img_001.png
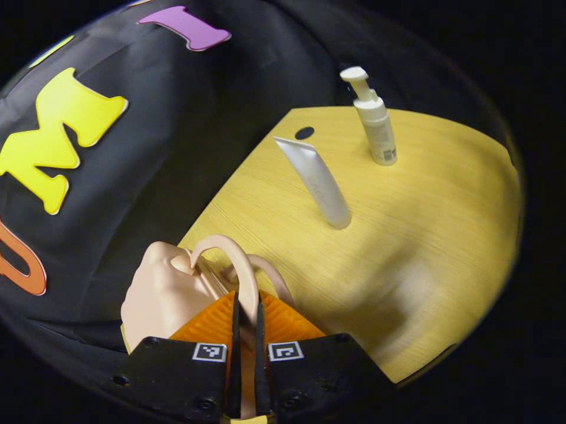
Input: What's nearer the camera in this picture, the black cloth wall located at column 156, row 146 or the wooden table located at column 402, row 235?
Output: the wooden table
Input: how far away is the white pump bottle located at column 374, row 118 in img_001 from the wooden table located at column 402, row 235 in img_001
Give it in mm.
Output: 167mm
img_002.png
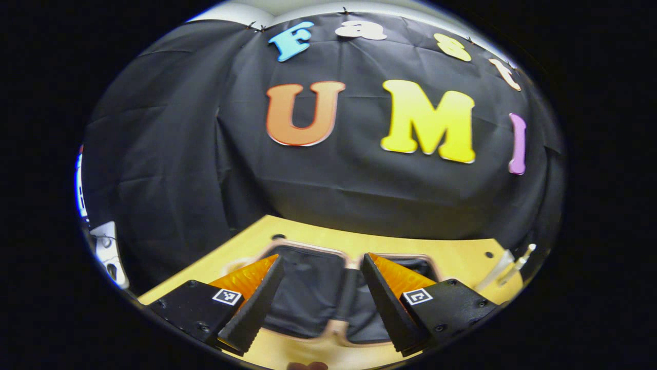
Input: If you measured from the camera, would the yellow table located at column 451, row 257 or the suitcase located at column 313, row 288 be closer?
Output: the suitcase
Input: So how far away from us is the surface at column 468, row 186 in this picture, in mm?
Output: 407mm
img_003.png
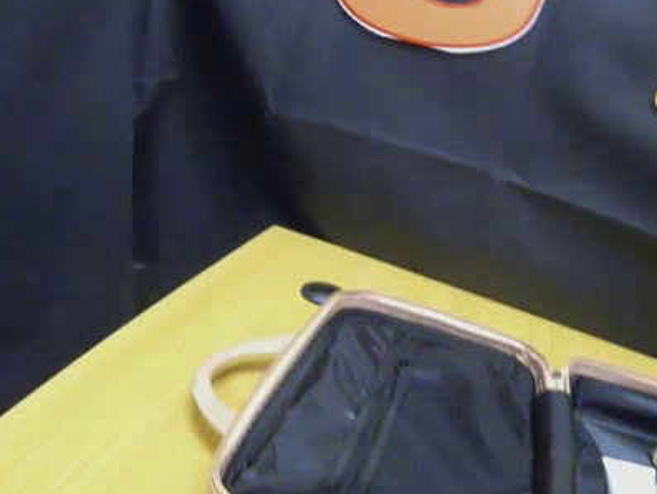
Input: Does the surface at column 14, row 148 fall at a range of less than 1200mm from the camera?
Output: yes
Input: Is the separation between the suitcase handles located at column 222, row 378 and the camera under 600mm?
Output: yes
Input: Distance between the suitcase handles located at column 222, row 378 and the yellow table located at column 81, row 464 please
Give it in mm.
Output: 142mm
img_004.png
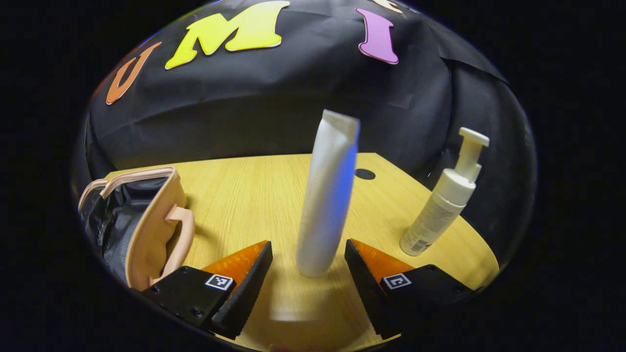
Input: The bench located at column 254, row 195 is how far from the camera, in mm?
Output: 258mm
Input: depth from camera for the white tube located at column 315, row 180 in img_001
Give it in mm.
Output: 171mm
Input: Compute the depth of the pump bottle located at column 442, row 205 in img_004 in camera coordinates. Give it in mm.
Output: 108mm
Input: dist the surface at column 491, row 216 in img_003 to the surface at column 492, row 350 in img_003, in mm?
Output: 236mm
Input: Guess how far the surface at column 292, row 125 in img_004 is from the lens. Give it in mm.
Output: 367mm
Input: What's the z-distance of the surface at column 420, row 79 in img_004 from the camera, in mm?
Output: 348mm
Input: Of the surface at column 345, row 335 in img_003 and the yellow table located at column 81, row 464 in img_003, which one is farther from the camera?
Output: the surface at column 345, row 335 in img_003
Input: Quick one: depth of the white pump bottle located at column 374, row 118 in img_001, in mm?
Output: 188mm
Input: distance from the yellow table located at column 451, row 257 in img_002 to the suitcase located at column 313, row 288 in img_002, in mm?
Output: 480mm
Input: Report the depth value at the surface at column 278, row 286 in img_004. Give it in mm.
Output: 121mm
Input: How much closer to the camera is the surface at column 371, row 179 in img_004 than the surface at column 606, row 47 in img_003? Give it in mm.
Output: 163mm
